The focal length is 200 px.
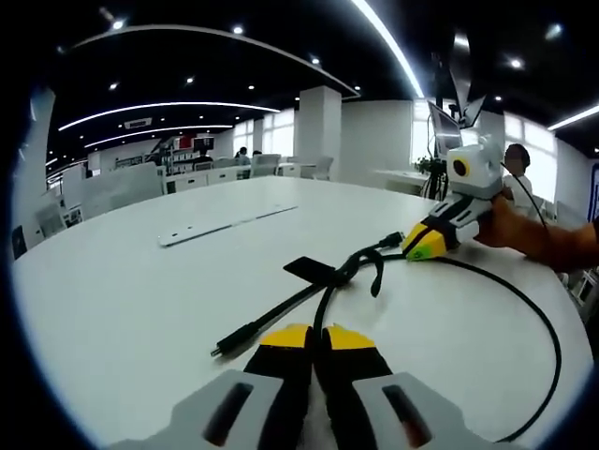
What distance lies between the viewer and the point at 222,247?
0.239m

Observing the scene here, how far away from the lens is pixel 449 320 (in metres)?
0.123

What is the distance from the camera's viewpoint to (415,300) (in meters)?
0.153

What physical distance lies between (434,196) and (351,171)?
4560 millimetres

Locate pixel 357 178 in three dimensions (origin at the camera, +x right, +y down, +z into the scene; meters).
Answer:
(1.173, -1.390, 5.024)

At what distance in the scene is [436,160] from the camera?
0.593m

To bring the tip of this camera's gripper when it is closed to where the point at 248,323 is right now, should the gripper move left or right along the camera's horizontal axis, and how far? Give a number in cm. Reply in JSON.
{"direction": "left", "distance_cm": 4.2}

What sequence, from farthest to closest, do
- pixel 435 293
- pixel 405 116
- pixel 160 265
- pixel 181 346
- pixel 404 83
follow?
1. pixel 405 116
2. pixel 404 83
3. pixel 160 265
4. pixel 435 293
5. pixel 181 346

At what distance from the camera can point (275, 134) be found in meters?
5.650

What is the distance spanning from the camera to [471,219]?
178 millimetres

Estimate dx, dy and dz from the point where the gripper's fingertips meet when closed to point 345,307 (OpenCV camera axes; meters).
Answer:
(0.028, 0.011, 0.024)

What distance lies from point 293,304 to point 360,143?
208.82 inches

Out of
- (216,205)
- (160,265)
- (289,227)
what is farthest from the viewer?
(216,205)

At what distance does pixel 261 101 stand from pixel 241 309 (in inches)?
235.87

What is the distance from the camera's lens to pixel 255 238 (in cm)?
27.1

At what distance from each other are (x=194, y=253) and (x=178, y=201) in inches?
16.30

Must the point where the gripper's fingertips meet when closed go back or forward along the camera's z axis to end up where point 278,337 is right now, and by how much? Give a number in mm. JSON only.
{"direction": "back", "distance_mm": 38}

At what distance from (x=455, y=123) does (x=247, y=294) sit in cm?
109.3

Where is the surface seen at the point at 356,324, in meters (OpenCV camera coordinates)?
(0.031, 0.068, 0.131)

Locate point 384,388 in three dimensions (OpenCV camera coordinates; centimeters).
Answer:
(2.3, 5.2, 4.7)

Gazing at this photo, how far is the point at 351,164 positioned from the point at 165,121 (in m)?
5.957

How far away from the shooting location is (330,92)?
12.220 feet

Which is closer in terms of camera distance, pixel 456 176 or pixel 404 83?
pixel 456 176

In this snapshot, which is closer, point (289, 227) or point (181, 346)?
point (181, 346)

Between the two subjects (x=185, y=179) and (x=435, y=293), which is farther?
(x=185, y=179)

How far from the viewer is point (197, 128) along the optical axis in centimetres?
526.1

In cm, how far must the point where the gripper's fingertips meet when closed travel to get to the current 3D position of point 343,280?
5.9
